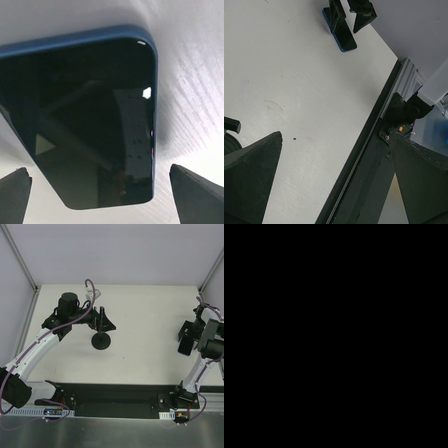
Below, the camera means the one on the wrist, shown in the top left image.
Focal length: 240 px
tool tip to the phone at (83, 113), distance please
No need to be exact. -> 0.05 m.
